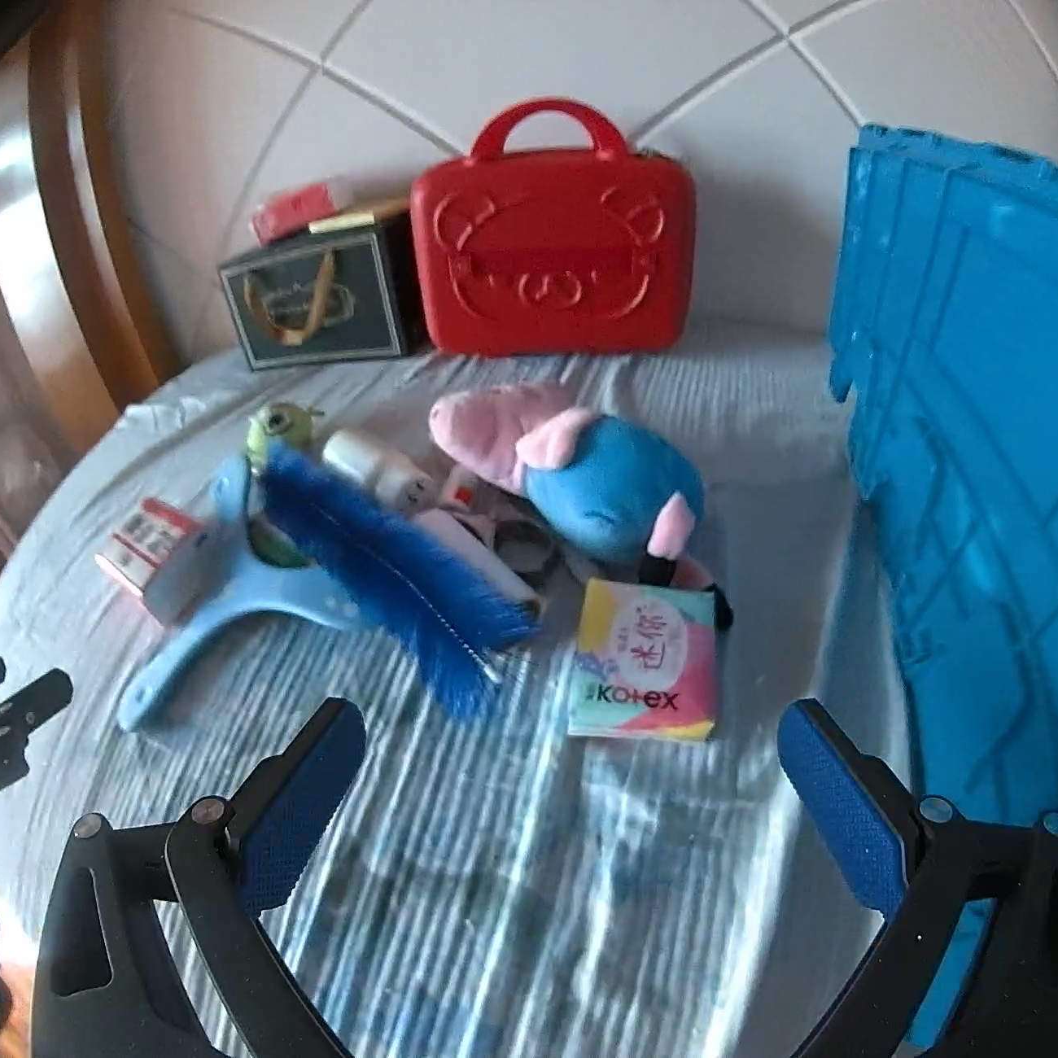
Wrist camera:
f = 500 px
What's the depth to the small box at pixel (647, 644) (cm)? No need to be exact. 25 centimeters
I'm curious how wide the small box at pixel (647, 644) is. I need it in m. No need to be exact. 0.07 meters
